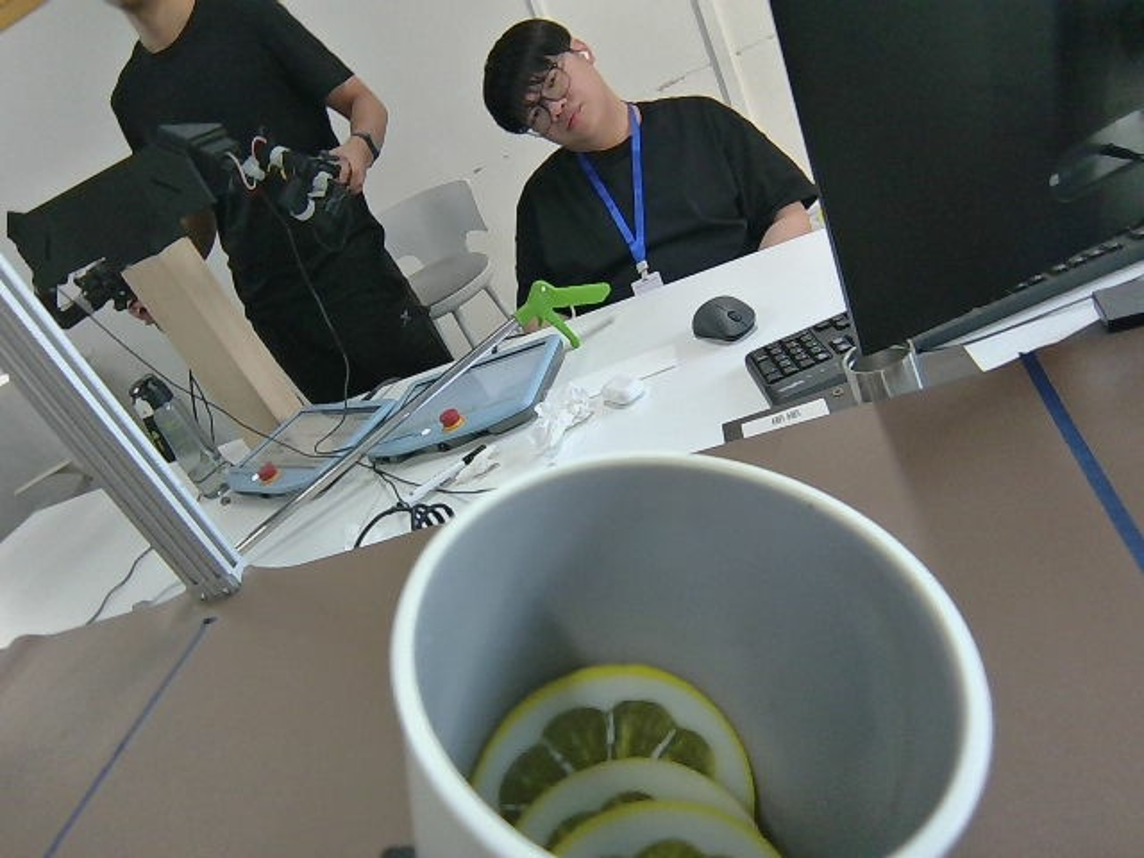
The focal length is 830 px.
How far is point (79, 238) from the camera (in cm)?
141.1
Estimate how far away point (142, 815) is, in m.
0.64
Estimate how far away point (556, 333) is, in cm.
131.7
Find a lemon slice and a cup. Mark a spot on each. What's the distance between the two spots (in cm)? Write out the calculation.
Lemon slice: at (605, 714), depth ≈ 17.2 cm
Cup: at (708, 571), depth ≈ 17.0 cm
Difference across the image ≈ 3.7 cm
Depth difference = 17.2 - 17.0 = 0.2 cm
Straight-line distance = √(difference across the image² + depth difference²) = √(3.7² + 0.2²) = 3.7 cm
